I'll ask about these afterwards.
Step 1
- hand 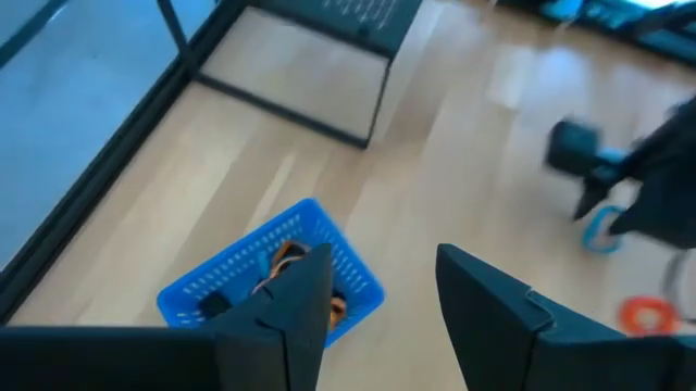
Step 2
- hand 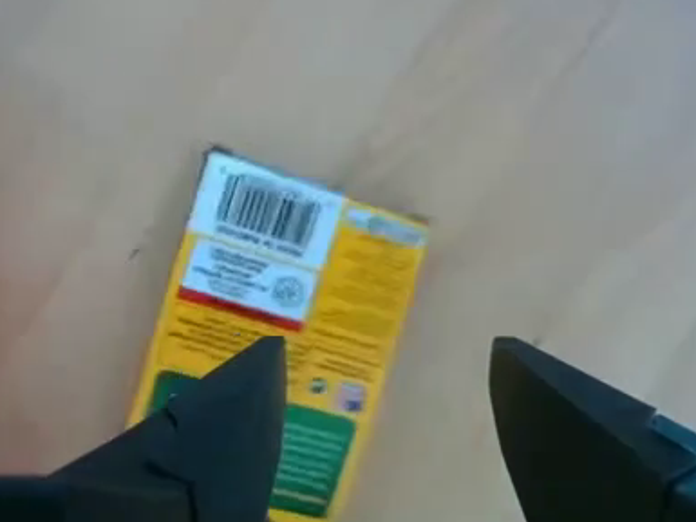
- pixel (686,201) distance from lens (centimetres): 21.2
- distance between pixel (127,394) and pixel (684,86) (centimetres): 21.6
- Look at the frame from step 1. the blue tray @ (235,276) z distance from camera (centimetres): 33.6
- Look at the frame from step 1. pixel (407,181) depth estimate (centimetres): 40.0
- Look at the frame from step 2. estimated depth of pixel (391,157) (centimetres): 19.0
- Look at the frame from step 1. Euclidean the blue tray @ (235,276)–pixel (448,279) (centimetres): 28.4
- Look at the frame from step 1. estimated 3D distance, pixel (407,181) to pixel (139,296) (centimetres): 29.4
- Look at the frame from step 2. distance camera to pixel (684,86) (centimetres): 20.9
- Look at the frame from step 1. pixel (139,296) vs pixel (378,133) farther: pixel (378,133)
